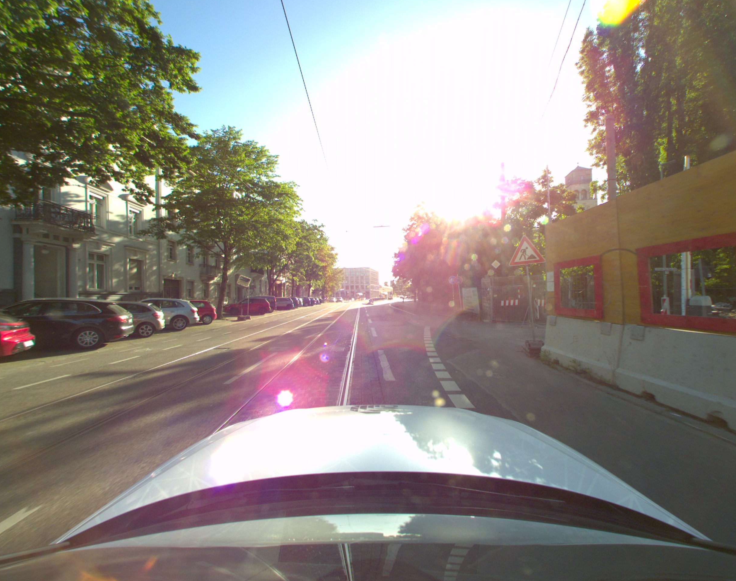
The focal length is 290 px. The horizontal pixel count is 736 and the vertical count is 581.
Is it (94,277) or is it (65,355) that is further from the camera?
(94,277)

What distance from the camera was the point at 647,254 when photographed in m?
4.18

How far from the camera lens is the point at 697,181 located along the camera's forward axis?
353 cm

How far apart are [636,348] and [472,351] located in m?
3.59

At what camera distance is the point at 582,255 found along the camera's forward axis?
5474 mm

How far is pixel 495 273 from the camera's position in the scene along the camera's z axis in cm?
1959

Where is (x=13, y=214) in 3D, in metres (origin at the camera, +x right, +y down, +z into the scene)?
(-15.70, -3.33, 13.16)

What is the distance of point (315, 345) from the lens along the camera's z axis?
9.18 meters

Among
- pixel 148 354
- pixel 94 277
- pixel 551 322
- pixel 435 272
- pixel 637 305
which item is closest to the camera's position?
pixel 637 305

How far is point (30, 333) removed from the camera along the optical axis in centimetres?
830

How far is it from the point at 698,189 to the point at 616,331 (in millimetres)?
2260

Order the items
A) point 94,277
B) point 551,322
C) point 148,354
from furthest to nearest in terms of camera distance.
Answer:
point 94,277
point 148,354
point 551,322

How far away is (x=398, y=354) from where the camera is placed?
752 cm

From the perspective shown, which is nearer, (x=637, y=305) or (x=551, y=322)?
(x=637, y=305)

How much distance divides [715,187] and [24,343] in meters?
13.9

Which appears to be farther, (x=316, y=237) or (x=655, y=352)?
(x=316, y=237)

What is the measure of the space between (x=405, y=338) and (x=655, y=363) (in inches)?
272

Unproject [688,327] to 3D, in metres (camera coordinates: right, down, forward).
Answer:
(4.09, 0.46, 3.69)

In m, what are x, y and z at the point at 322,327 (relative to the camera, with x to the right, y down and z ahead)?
(-2.24, 1.82, 14.39)

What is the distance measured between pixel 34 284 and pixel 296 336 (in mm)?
12798

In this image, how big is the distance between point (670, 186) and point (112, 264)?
24.5m

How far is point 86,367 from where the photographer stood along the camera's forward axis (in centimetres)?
700

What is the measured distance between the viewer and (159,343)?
35.3 ft
